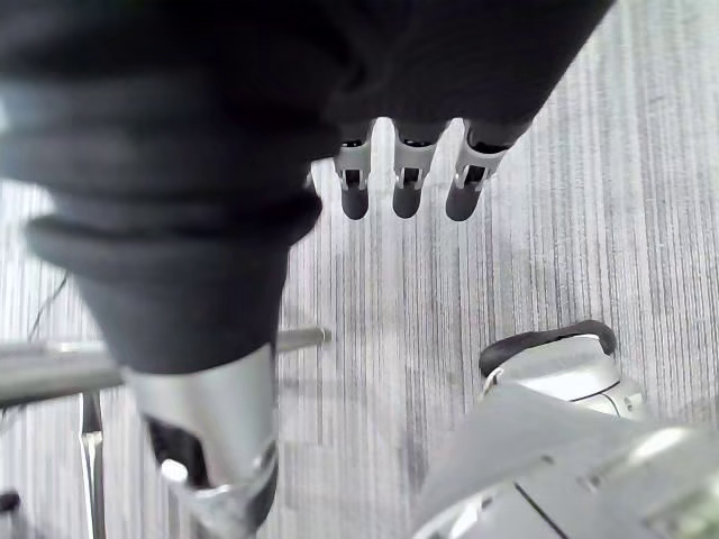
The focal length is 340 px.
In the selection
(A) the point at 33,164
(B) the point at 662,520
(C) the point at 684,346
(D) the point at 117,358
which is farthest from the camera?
(C) the point at 684,346

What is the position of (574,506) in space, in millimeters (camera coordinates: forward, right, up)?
(140, 94, -94)

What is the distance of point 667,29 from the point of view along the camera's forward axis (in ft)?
1.540

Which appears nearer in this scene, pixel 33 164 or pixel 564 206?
pixel 33 164

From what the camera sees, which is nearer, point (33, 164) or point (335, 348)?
point (33, 164)

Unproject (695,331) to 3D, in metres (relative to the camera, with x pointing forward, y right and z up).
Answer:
(0.454, 0.471, -0.068)

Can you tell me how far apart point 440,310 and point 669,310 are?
30.7 centimetres

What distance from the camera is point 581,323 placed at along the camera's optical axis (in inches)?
19.26

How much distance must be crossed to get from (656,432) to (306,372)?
55.1 centimetres

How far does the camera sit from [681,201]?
0.463m

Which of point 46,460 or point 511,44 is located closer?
point 511,44

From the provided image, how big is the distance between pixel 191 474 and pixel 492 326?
1.731ft

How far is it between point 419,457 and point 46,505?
3.293ft

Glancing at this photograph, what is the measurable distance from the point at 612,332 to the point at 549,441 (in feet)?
1.338

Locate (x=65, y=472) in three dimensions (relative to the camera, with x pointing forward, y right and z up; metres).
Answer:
(0.850, -0.719, -0.483)

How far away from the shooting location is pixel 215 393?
0.247 ft

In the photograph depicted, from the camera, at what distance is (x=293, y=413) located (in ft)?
2.151

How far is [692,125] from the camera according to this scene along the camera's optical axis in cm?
45.8

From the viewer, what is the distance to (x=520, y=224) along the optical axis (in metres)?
0.532

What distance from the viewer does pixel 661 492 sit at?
0.452ft

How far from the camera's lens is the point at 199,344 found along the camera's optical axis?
68mm

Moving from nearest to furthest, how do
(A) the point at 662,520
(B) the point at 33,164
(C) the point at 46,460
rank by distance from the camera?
(B) the point at 33,164 → (A) the point at 662,520 → (C) the point at 46,460

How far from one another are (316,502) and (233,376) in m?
0.676
